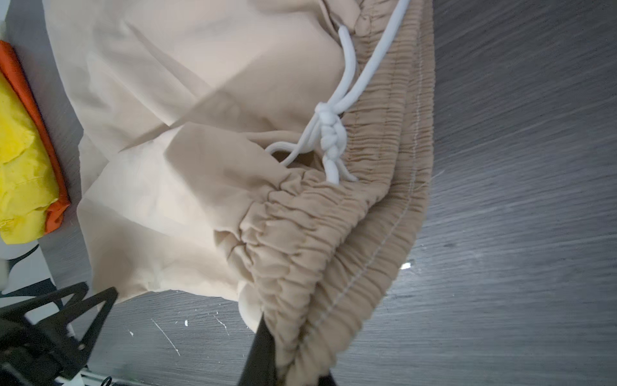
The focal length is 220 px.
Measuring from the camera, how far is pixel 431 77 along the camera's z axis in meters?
0.143

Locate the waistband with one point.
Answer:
(333, 234)

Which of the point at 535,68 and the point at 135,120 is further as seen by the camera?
the point at 135,120

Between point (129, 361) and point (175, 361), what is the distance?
180 millimetres

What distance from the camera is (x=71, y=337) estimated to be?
0.714 feet

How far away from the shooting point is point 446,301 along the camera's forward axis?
0.167 metres

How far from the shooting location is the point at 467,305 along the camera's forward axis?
16.2 cm

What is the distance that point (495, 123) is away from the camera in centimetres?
13.9

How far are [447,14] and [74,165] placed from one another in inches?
22.00

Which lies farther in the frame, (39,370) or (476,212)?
(39,370)

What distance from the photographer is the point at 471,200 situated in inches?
5.91

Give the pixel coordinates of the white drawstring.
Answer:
[333, 133]

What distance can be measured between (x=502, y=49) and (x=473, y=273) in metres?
0.131

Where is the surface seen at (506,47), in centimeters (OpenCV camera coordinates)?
(11.2, -7.7, 13.1)

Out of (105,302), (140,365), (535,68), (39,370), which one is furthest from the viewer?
(140,365)

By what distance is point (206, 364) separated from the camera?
0.309 meters

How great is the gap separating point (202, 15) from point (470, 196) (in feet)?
0.828

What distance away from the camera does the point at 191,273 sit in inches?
10.23

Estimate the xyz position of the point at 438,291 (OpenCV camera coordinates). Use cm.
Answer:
(9.6, 6.9, 16.8)
